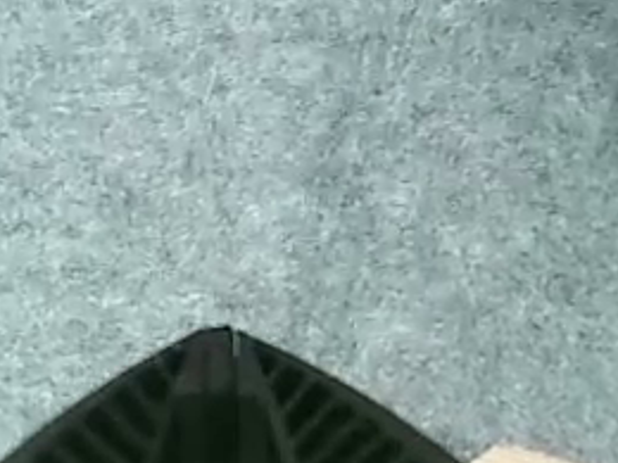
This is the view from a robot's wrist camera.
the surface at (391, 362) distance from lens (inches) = 9.7
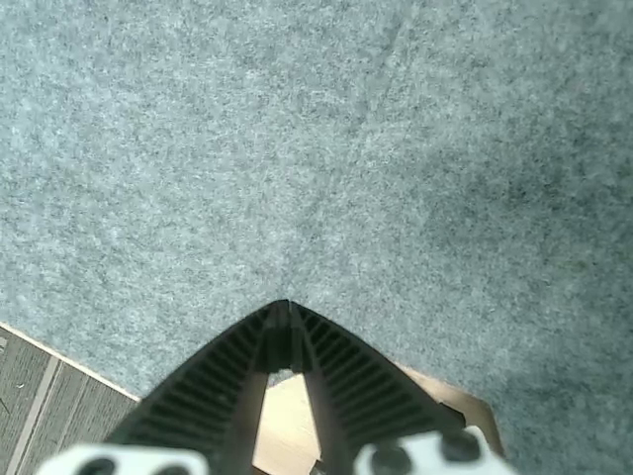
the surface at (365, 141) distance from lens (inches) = 9.0
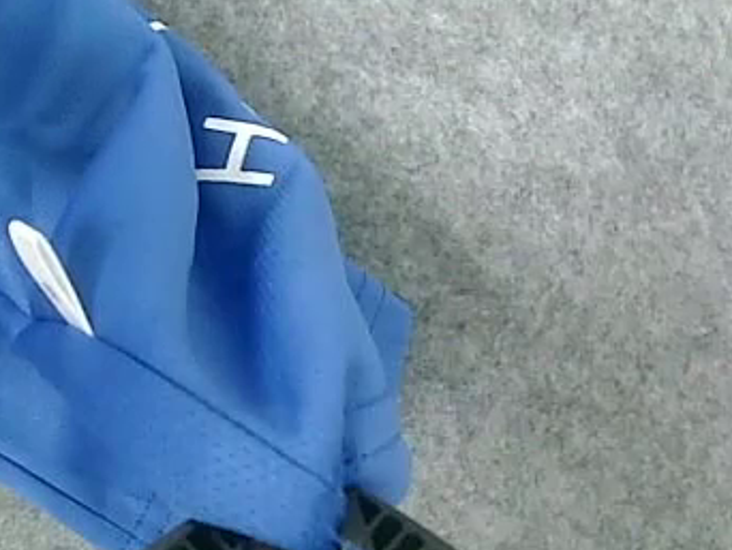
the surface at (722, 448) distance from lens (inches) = 12.5
